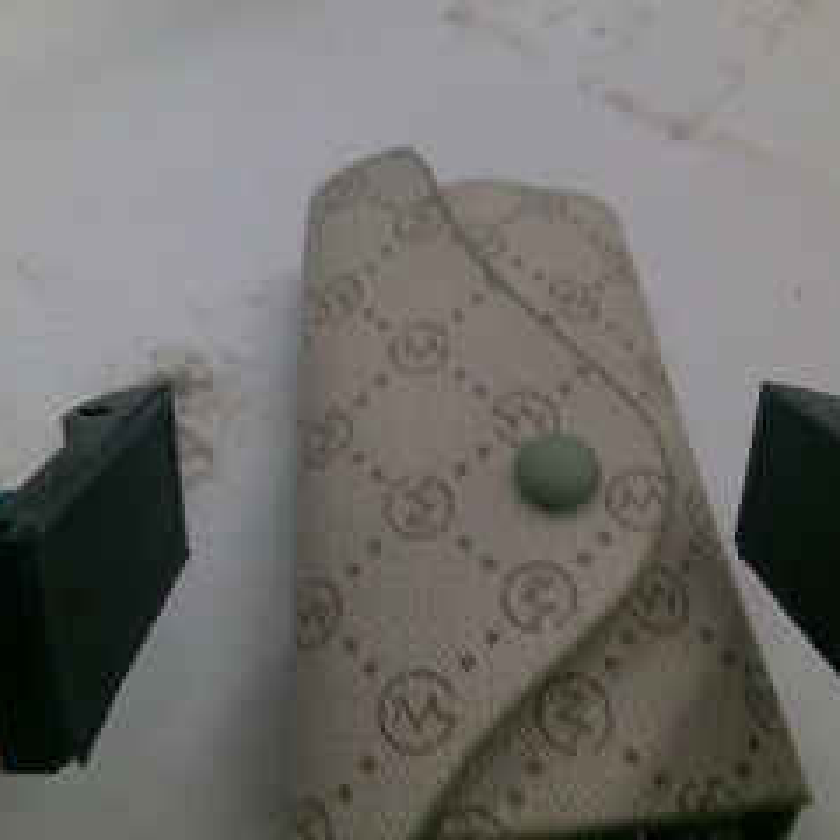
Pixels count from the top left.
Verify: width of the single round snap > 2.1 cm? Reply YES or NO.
NO

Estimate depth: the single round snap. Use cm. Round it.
roughly 9 cm

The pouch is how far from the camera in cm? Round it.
roughly 9 cm

